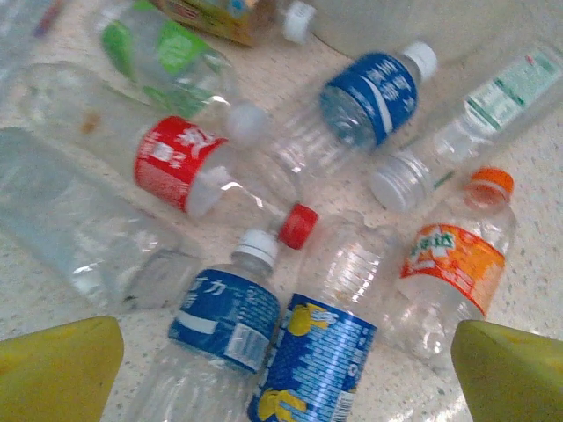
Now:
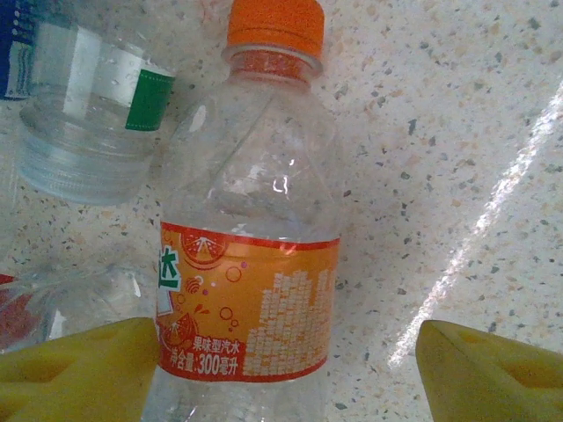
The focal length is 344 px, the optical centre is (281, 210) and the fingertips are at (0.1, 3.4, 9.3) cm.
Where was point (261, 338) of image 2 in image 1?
[480, 284]
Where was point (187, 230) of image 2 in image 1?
[462, 230]
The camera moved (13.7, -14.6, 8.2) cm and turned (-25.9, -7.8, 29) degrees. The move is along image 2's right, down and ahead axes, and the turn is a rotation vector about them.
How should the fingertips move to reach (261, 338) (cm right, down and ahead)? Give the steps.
In image 1: (480, 284)
Lens distortion: small
Corrected for the turn = (480, 284) rotated by (25.9, 7.8, -29) degrees = (537, -9)
Parallax in y = -9 - 338 = -347 px
Pixels from centre = -9 - 210 = -219 px
Depth = (focal length * move down - pixels from centre * move ahead) / parallax = (344 * (-14.6) - (-219) * 8.2) / (-347) = (-5022.4 - (-1795.8)) / (-347) = -3226.6 / (-347) = 9.3 cm
Right of the camera = (x - centre x) * depth / focal length = (261 - 281) * 9.3 / 344 = -0.5 cm
Down from the camera = (y - centre y) * depth / focal length = (338 - 210) * 9.3 / 344 = 3.5 cm
Offset = (right, down, depth) - fingertips = (-0.5, 3.5, 9.3) - (0.1, 3.4, 9.3) = (-0.6, 0.1, 0.0) cm
If I closed now, would that point be between the fingertips? yes
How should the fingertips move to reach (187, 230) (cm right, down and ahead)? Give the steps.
In image 1: (462, 230)
Lens distortion: small
Corrected for the turn = (462, 230) rotated by (25.9, 7.8, -29) degrees = (499, -66)
Parallax in x = 499 - 187 = 312 px
Pixels from centre = 499 - 281 = 218 px
Depth = (focal length * move right - pixels from centre * move ahead) / parallax = (344 * 13.7 - 218 * 8.2) / 312 = (4712.8 - 1787.6) / 312 = 2925.2 / 312 = 9.4 cm
Right of the camera = (x - centre x) * depth / focal length = (187 - 281) * 9.4 / 344 = -2.6 cm
Down from the camera = (y - centre y) * depth / focal length = (230 - 210) * 9.4 / 344 = 0.5 cm
Offset = (right, down, depth) - fingertips = (-2.6, 0.5, 9.4) - (0.1, 3.4, 9.3) = (-2.7, -2.9, 0.1) cm
If I closed now, would that point be between the fingertips? no
